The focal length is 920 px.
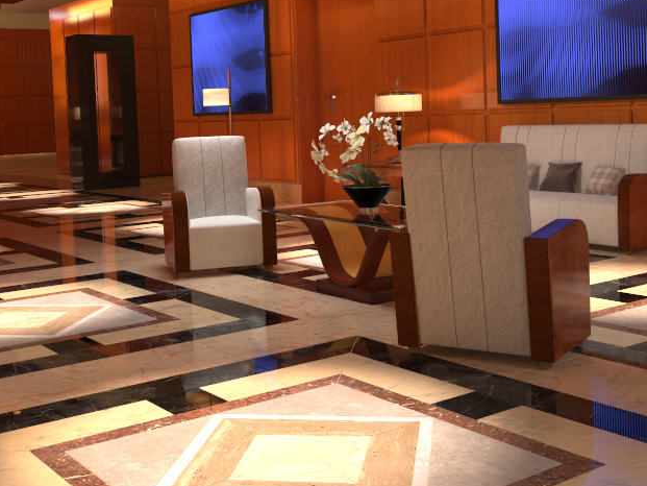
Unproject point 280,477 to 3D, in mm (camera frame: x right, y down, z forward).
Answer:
(-132, 718, 2930)

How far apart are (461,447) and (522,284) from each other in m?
1.01

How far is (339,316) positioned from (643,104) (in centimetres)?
364

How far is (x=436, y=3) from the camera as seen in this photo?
355 inches

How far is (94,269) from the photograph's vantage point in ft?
22.9

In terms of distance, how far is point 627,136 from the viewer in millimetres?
7140

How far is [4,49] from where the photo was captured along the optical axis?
82.0 ft

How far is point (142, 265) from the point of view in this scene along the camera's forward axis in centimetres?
710

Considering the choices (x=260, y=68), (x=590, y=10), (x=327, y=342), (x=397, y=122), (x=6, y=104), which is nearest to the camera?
(x=327, y=342)

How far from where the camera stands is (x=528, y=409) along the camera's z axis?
137 inches

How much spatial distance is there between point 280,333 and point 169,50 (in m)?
13.6

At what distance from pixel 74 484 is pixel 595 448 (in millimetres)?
1658

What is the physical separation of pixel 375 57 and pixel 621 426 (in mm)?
7673

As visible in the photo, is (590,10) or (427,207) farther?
(590,10)

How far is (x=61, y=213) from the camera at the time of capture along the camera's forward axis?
1129 cm

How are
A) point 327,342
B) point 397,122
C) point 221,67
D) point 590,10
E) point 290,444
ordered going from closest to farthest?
point 290,444
point 327,342
point 590,10
point 397,122
point 221,67

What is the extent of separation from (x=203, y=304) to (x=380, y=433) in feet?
8.15

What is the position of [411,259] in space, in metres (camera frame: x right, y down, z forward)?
(0.39, 0.07, 4.15)

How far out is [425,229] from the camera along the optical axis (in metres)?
4.08

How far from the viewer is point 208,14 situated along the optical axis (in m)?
12.5

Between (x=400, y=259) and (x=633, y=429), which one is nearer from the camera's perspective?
(x=633, y=429)

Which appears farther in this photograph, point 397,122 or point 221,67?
point 221,67

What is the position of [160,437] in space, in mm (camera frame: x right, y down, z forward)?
(-572, 679, 3317)
